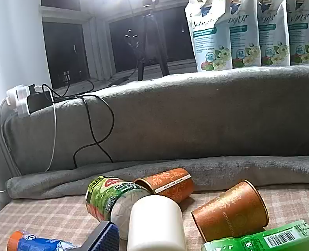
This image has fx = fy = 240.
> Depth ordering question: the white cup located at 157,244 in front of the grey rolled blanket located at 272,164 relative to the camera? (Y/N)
Y
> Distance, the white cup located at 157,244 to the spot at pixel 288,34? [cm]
46.4
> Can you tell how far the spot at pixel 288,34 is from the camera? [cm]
42.4
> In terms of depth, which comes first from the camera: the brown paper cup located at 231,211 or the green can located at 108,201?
brown paper cup
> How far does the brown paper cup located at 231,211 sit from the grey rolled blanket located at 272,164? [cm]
14.1
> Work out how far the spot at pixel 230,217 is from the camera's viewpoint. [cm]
25.7
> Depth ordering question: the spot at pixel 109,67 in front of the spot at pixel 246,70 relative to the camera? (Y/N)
N
